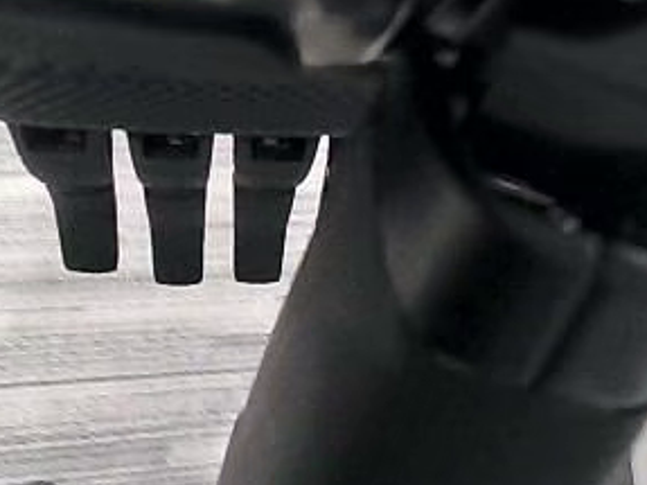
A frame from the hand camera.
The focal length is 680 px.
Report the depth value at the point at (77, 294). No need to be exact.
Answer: 52 cm.
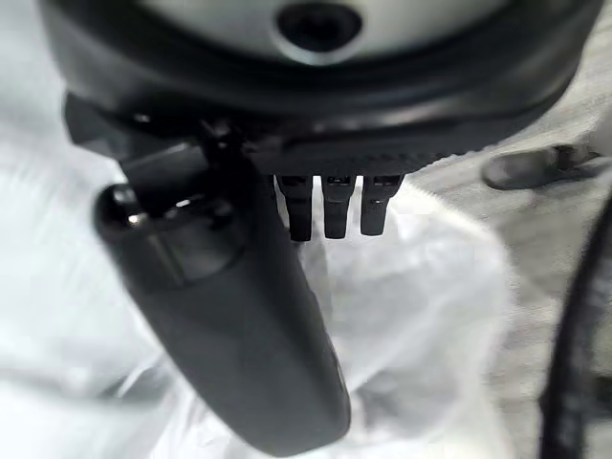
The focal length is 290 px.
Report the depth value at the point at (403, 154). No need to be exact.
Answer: 6 cm.
